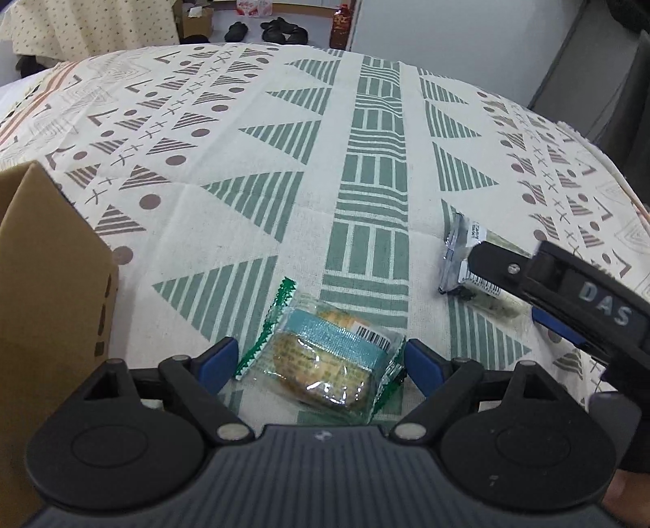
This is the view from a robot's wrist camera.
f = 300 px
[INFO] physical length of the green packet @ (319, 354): 7 cm
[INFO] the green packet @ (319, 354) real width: 5 cm
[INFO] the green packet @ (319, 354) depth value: 14 cm
